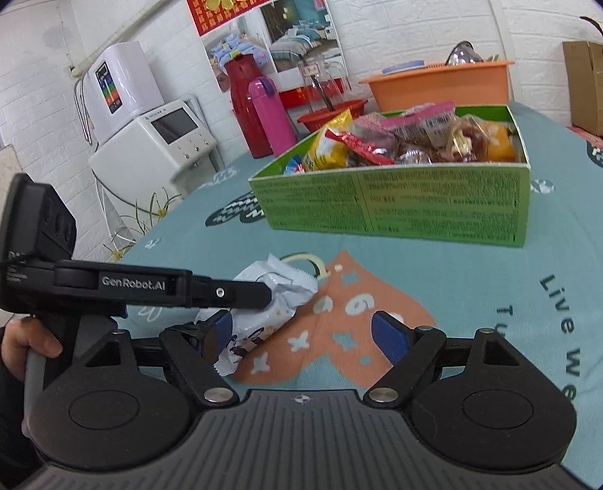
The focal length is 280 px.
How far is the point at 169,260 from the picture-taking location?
15.20 inches

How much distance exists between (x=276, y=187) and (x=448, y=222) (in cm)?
17.3

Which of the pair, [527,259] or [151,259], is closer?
[527,259]

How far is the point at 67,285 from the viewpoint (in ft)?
0.32

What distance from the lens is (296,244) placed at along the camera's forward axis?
0.29 meters

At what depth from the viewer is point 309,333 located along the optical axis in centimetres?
19.1

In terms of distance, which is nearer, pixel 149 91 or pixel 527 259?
pixel 527 259

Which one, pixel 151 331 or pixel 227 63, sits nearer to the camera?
pixel 151 331

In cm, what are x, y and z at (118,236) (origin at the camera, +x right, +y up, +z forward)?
(-76.5, 3.8, 98.1)

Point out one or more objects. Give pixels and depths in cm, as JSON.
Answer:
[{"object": "box", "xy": [396, 200], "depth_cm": 21.7}, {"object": "white snack packet", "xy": [282, 304], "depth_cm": 18.5}]

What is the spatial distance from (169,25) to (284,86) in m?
0.50

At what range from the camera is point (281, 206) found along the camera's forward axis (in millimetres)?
303

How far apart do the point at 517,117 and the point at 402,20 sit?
380 millimetres

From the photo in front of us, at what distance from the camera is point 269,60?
2.174 feet

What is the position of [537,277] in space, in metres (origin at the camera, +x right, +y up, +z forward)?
(0.164, -0.022, 0.146)

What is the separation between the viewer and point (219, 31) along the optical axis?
2.078ft

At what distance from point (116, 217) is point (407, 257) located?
1152mm

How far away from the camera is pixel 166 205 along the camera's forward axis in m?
0.74
